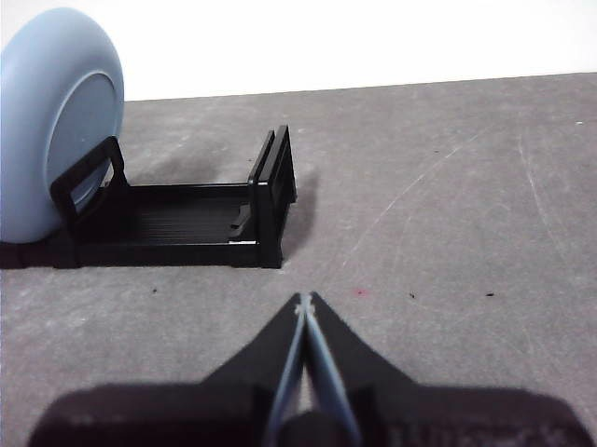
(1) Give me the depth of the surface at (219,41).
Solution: approximately 736 millimetres
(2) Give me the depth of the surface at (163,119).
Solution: approximately 684 millimetres
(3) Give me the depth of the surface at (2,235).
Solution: approximately 317 millimetres
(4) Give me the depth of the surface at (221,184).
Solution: approximately 432 millimetres
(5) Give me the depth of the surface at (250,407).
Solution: approximately 54 millimetres
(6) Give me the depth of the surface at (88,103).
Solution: approximately 343 millimetres
